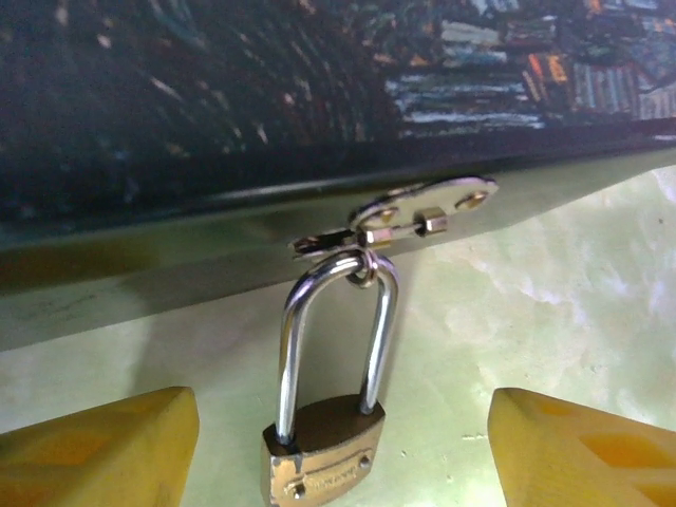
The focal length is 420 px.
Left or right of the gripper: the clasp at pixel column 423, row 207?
right

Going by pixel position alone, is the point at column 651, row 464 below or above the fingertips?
below

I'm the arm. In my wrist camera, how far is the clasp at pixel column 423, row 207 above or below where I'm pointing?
up by 5.1 cm

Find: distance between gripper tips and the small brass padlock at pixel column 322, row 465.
approx. 2.0 cm

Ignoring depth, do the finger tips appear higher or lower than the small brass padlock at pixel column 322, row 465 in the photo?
higher

